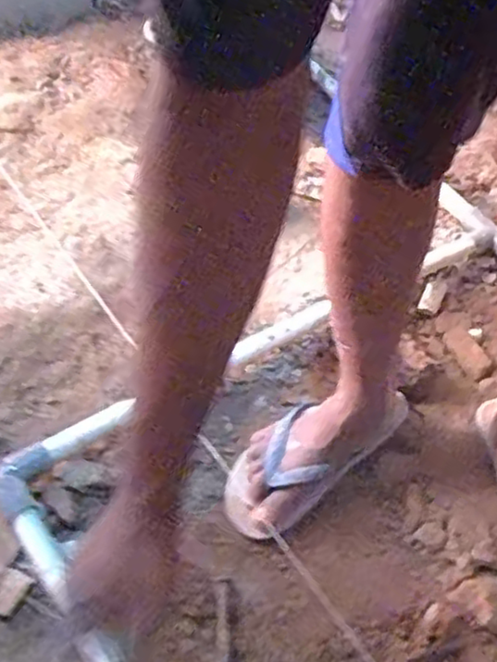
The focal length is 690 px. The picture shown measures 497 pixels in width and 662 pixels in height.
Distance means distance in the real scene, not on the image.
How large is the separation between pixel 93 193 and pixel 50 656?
2.134 ft

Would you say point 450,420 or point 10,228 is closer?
point 450,420

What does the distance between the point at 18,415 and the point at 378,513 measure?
430 millimetres

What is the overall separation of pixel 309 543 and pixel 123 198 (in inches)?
22.71

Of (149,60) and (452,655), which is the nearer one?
(452,655)

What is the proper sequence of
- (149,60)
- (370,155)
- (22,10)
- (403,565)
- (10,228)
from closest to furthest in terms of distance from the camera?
(370,155) → (403,565) → (10,228) → (149,60) → (22,10)

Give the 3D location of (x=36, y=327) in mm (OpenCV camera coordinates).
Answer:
(-267, -5, 880)

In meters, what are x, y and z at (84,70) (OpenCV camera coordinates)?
(-0.297, -0.473, 1.240)

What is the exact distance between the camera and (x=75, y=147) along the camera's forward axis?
113.3 centimetres

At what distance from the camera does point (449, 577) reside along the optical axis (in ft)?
2.483

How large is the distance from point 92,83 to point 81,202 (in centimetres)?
30.9

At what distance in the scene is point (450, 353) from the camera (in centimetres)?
93.8

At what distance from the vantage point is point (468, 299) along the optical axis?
100.9 centimetres

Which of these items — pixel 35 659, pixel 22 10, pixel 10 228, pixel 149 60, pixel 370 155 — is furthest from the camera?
pixel 22 10

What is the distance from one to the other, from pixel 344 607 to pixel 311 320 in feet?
1.132

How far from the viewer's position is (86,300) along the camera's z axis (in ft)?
3.007

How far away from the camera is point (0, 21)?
147.1 centimetres

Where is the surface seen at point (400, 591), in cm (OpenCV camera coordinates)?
(16.2, 27.6, 74.8)

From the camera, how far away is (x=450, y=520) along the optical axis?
0.797m

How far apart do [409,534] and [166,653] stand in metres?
0.294

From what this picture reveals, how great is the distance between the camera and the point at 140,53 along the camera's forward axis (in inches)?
51.58

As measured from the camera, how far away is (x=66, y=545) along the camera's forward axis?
0.718 m

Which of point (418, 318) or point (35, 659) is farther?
point (418, 318)
